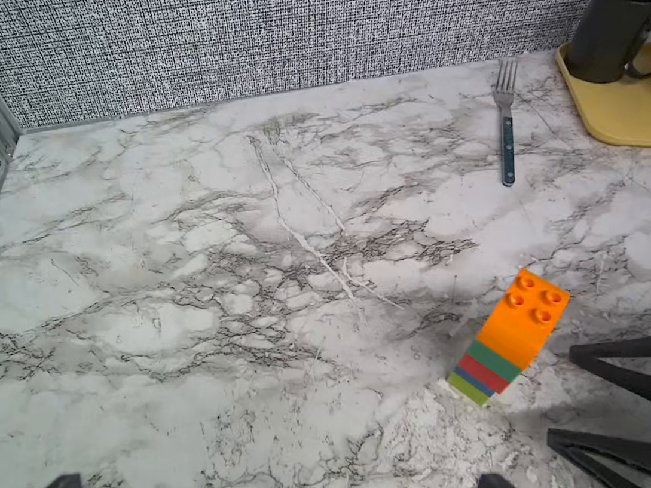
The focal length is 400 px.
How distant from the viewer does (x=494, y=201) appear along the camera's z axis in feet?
1.53

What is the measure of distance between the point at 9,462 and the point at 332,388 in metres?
0.26

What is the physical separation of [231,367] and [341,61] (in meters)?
0.43

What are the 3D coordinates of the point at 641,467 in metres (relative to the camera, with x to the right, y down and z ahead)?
(0.187, 0.127, 0.263)

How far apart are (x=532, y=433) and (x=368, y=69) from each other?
18.71 inches

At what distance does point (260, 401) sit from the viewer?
0.32 m

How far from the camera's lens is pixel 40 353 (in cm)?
32.7

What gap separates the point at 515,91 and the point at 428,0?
16.3 cm

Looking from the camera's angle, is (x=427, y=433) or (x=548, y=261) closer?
(x=427, y=433)

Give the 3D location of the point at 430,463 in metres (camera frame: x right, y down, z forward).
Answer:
(0.076, 0.154, 0.304)

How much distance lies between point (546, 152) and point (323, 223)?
28.1 cm

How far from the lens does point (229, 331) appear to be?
0.35 metres

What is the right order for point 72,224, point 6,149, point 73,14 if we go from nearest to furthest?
point 72,224, point 73,14, point 6,149

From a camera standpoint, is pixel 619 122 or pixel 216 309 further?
pixel 619 122

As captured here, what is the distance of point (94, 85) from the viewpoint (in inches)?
20.41

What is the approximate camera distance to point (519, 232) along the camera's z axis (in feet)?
1.45

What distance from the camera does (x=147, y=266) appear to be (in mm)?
389

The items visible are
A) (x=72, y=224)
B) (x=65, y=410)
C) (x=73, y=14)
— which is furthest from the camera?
(x=73, y=14)

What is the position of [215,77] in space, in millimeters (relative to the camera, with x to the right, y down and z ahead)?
(-156, -216, 554)

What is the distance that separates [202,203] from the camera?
446mm

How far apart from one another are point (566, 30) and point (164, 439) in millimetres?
722

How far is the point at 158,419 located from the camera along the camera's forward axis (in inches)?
11.96

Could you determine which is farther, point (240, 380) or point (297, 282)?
point (297, 282)
